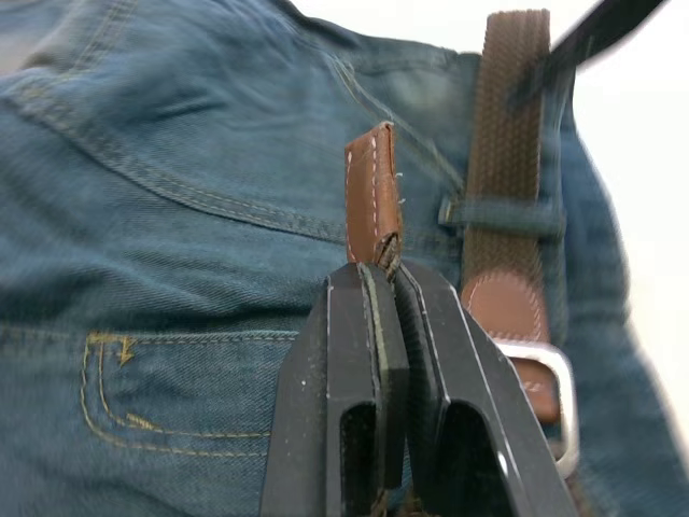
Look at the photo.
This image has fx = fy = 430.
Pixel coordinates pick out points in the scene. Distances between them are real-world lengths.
direct distance pixel <184, 98>–pixel <286, 182>: 6.7 cm
range pixel <69, 402> to pixel <57, 276>: 4.5 cm
Distance (pixel <447, 72>, pixel <79, 434>): 25.1 cm
pixel <447, 72> distance to camera: 25.1 cm
pixel <176, 317> distance to camera: 15.5 cm
camera-to-pixel <286, 182> distance: 20.9 cm
